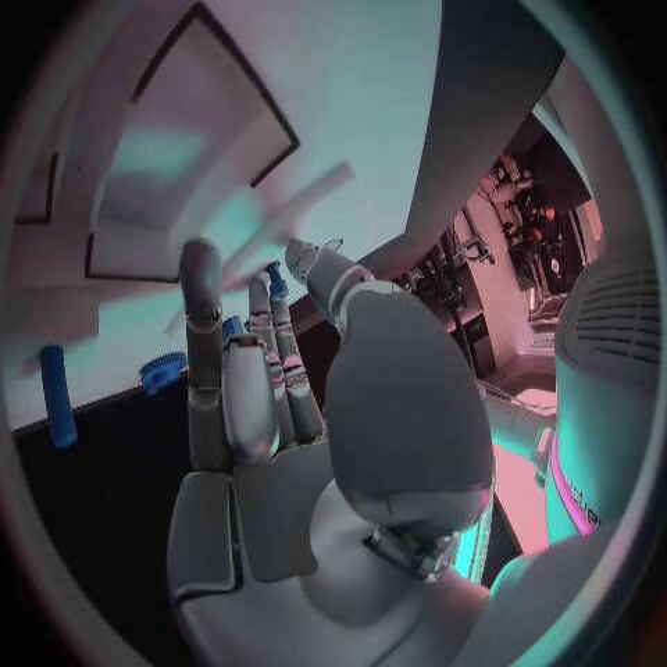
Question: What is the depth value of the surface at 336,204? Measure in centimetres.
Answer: 10.7

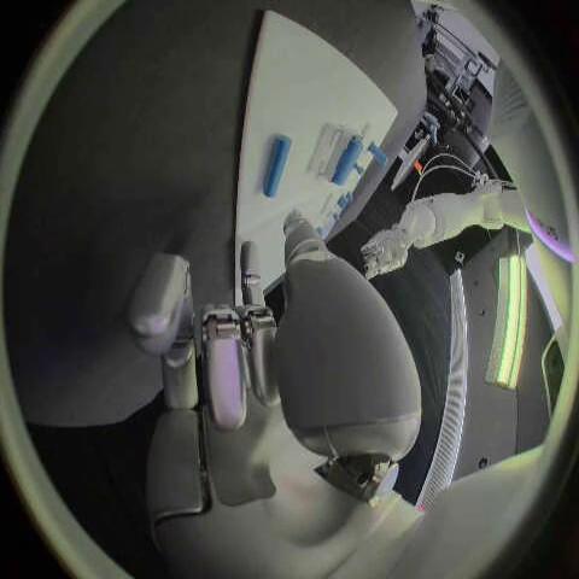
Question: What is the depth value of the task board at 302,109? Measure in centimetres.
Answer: 11.6

